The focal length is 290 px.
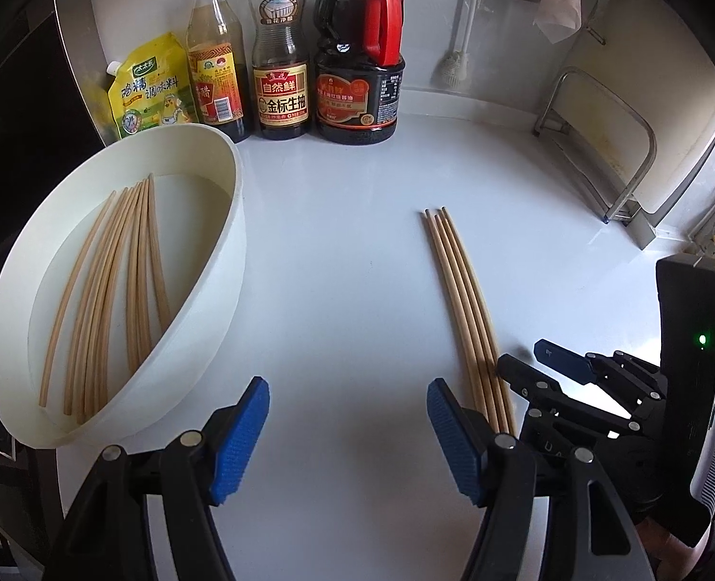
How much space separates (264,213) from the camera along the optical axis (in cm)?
25.0

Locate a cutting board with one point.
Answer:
(636, 145)

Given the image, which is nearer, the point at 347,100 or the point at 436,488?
the point at 436,488

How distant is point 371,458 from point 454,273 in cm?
15.0

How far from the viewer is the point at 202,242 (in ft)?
0.660

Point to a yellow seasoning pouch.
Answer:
[151, 88]

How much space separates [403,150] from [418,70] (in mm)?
153

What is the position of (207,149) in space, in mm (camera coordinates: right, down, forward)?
(-127, -123, 206)

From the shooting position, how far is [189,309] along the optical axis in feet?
0.366

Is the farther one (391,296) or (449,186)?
(449,186)

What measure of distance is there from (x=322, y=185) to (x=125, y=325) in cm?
21.6

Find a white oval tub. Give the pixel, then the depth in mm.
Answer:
[216,293], 136 mm

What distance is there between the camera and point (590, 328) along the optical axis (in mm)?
214

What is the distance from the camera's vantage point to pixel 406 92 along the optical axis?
345mm

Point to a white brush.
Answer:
(454, 64)

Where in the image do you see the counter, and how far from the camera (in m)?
(349,217), 0.253 m

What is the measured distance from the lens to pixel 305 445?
0.158 m

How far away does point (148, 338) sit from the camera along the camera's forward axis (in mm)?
157

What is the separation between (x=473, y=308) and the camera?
0.688 feet

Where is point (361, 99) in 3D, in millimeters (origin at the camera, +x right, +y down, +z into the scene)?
(6, -201, 260)

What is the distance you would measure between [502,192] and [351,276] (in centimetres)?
21.3

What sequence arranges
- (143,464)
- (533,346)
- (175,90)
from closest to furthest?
(143,464), (533,346), (175,90)
